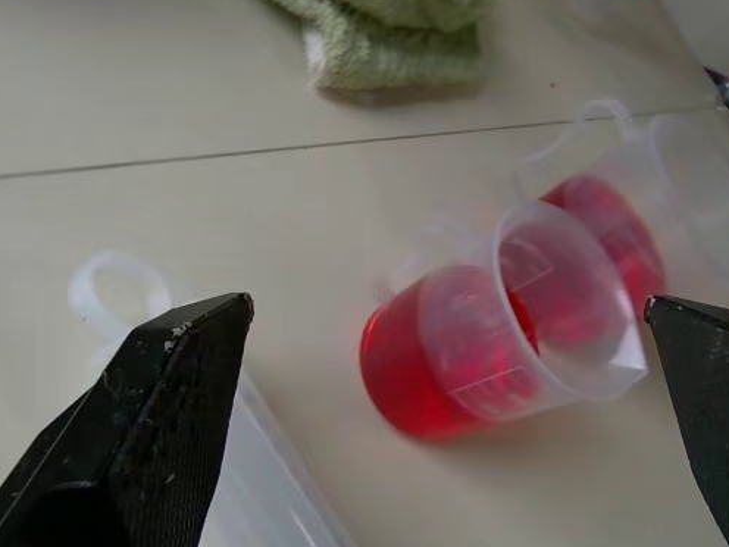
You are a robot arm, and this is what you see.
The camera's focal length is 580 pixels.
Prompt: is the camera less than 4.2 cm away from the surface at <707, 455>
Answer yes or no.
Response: no

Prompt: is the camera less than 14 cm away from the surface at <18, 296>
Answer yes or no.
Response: no

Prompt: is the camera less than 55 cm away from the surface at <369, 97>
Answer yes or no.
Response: yes

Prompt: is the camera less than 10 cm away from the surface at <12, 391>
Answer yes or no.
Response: no

